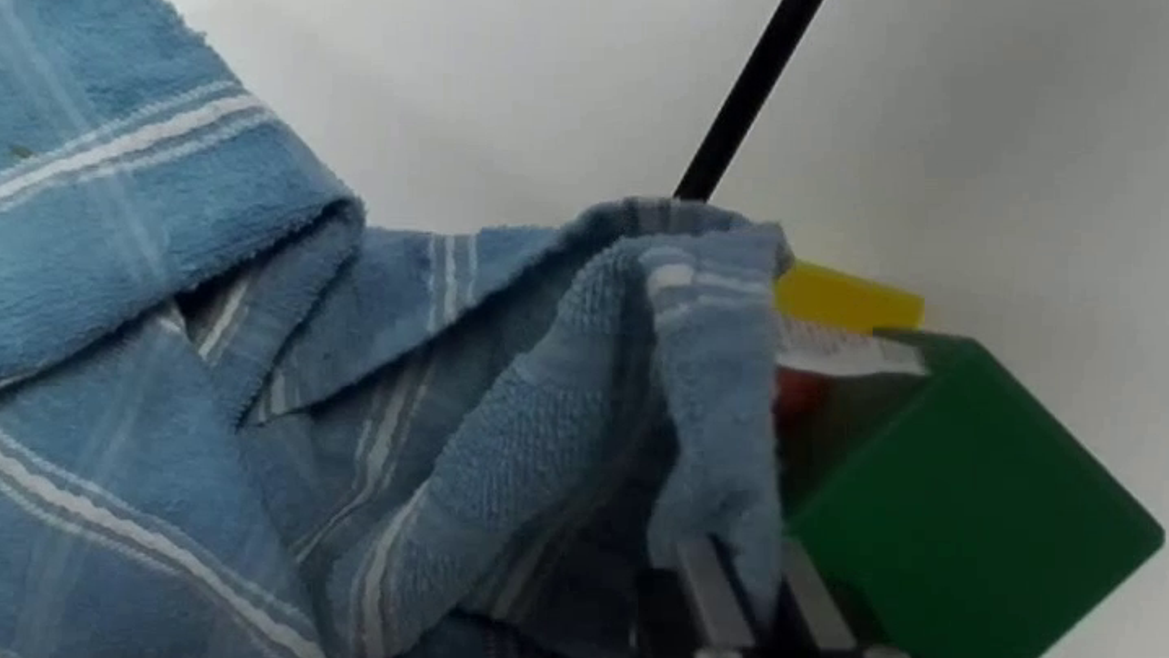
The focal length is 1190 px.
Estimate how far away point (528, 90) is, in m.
0.329
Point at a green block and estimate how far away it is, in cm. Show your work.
Position in the image: (958, 512)
Opposite edges: (833, 388), (1069, 628)
Span in the image = sqrt((1069 - 833)**2 + (628 - 388)**2) = 337 px
Actual span ~ 6.1 cm
Distance from the camera = focal length * actual span / span in the image = 1190 * 6.1 / 337 = 21.5 cm
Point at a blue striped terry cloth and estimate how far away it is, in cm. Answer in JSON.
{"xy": [292, 455], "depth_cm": 31.6}
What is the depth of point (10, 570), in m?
0.304
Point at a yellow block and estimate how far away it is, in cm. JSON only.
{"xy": [834, 295], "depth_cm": 31.6}
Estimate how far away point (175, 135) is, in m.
0.292
